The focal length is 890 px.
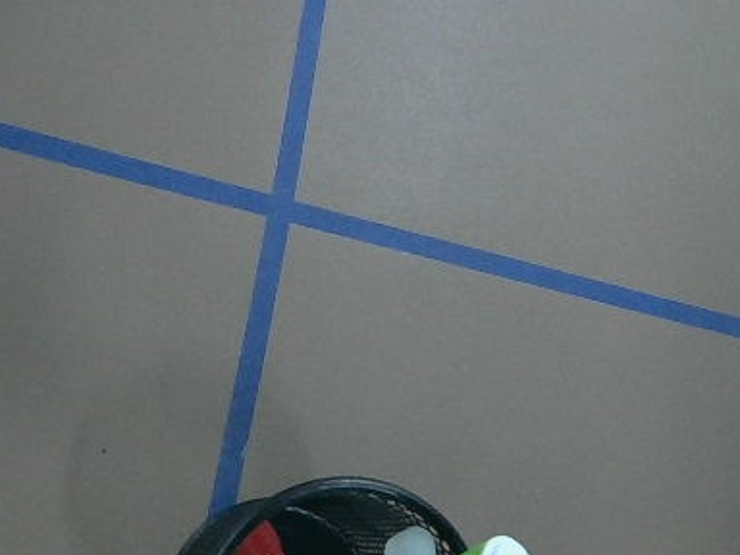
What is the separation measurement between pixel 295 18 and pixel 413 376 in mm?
170

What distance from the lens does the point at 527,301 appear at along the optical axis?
40.8cm

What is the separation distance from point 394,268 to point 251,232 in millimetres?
65

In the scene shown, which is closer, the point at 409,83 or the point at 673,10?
the point at 409,83

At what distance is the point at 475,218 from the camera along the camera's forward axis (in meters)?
0.410

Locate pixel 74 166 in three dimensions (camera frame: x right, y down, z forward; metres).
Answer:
(-0.119, -0.045, 0.355)

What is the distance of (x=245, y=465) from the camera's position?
348 mm

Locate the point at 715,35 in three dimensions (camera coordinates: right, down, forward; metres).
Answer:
(0.184, -0.129, 0.486)

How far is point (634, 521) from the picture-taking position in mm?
399

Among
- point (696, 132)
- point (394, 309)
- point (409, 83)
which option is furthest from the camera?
point (696, 132)

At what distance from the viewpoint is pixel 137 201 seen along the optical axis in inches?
14.18

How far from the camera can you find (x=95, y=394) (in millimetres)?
336

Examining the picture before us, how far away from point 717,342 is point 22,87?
33.7 cm

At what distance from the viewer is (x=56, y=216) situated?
0.348 metres

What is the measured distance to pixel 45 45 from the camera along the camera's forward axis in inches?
14.32

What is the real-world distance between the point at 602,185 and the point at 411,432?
6.22 inches

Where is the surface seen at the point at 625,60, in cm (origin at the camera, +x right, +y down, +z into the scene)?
(12.9, -11.0, 46.2)

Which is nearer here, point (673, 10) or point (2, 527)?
point (2, 527)

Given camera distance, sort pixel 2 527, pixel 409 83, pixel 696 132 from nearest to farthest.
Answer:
pixel 2 527
pixel 409 83
pixel 696 132

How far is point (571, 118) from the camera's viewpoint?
17.37 inches

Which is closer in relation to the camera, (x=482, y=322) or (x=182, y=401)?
(x=182, y=401)

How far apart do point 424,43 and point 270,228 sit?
12.2cm

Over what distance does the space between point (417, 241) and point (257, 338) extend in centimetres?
8.6
